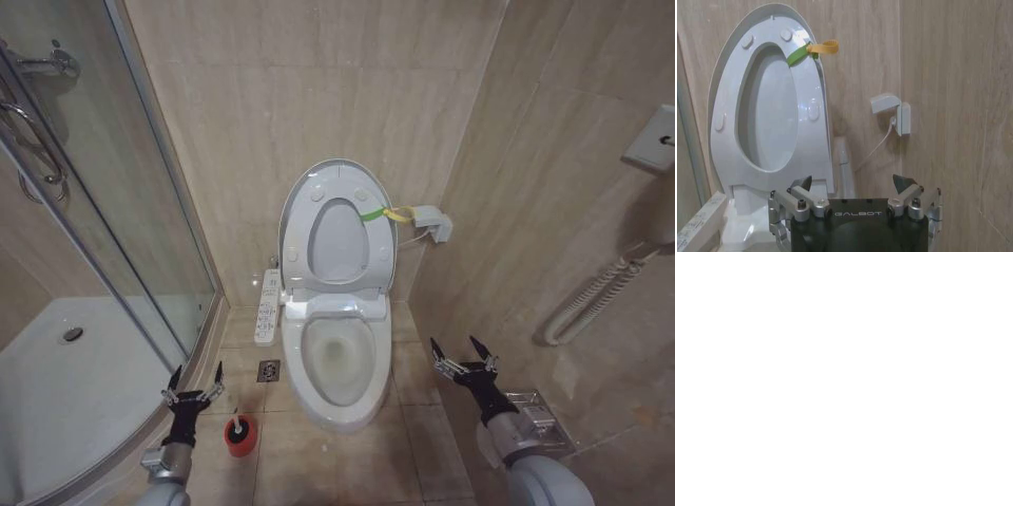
Checking: how far is point (x=752, y=18) from point (x=812, y=65) in inches? Answer in JSON.
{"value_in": 11.1}
Where along the depth axis is the lid at (x=766, y=115), counting from the camera in inches? Answer in JSON.
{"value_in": 22.8}
Is it point (x=822, y=47) or point (x=997, y=219) that's farther from the camera? Answer in JSON.
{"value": "point (x=822, y=47)"}
What's the depth to point (x=812, y=65) in inches? Answer in JSON.
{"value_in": 20.0}
how far away is point (x=868, y=75) from the camera in this shot
[inches] Answer in JSON.
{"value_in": 32.3}
Point (x=936, y=22) is further than point (x=968, y=42) by how much in inches? Answer in JSON.
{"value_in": 4.6}
Tell me the distance from the viewpoint to point (x=752, y=18). [inches] Answer in JSON.
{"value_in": 23.1}
